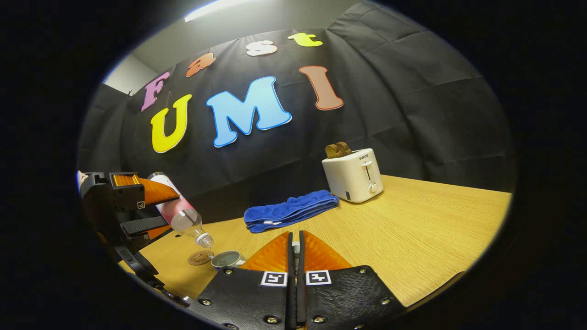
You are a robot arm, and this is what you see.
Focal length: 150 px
Between the spot at pixel [399, 240] and the spot at pixel [310, 69], the object deeper in the scene is the spot at pixel [310, 69].
From the lens, the spot at pixel [193, 258] is about 24.7 cm away.
Between the spot at pixel [268, 157] and the spot at pixel [205, 257], the one lying at greater depth is the spot at pixel [268, 157].
Measured from the camera, the spot at pixel [313, 79] is 65.0 cm away.
